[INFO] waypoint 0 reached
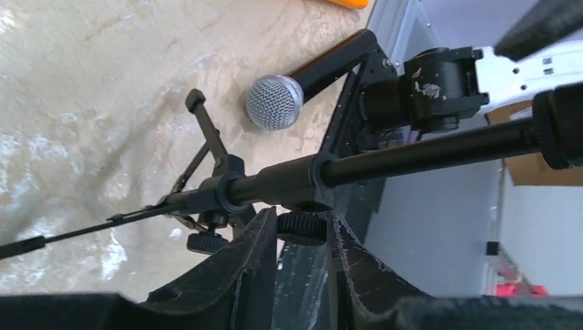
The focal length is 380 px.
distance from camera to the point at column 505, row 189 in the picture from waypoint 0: 887 millimetres
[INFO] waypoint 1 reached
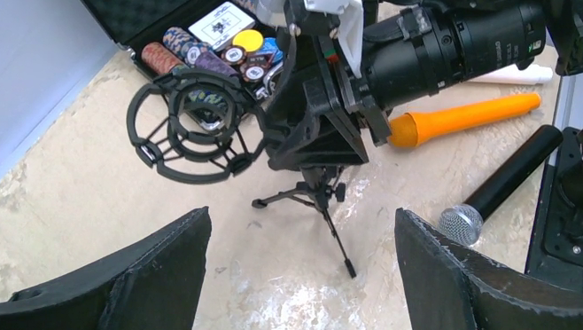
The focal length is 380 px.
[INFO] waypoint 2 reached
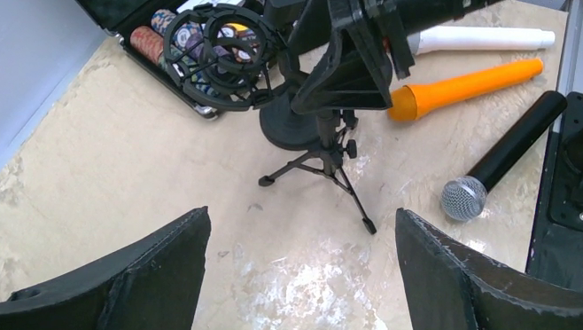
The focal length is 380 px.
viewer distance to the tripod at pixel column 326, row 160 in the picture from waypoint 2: 438 millimetres
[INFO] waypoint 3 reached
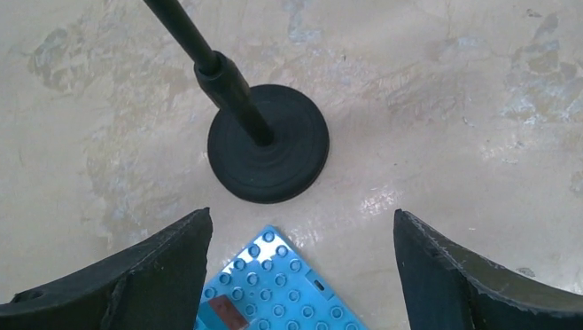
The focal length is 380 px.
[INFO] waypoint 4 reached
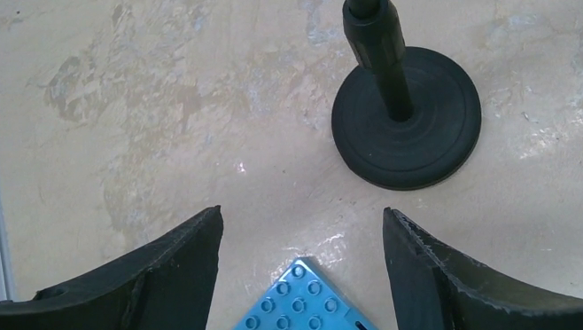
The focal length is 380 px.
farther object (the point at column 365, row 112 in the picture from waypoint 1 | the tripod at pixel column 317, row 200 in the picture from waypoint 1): the tripod at pixel column 317, row 200 in the picture from waypoint 1
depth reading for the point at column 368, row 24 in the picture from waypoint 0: 536 millimetres
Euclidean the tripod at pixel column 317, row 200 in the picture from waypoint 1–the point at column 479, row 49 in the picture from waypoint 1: 243 millimetres
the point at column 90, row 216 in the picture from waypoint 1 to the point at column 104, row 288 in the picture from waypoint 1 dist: 517 millimetres
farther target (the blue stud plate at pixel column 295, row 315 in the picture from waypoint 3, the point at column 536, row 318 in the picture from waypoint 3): the blue stud plate at pixel column 295, row 315 in the picture from waypoint 3
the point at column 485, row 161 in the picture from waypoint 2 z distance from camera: 454 millimetres
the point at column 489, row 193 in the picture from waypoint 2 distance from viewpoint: 472 millimetres
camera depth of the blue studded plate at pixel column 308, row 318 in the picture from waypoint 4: 258 millimetres
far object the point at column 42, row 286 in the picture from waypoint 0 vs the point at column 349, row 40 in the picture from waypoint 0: the point at column 349, row 40 in the picture from waypoint 0
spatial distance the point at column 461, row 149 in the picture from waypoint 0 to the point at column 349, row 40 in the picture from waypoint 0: 378 millimetres
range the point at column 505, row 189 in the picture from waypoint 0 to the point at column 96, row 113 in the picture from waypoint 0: 905 millimetres
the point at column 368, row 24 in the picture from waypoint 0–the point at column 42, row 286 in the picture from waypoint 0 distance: 479 millimetres
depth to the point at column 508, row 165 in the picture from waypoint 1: 481 millimetres
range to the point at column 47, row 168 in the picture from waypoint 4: 382 millimetres
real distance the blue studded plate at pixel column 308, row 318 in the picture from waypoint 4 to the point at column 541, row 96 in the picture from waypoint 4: 231 millimetres
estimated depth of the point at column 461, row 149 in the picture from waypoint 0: 103 millimetres
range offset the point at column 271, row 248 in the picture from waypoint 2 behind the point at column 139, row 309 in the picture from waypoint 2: 387 millimetres
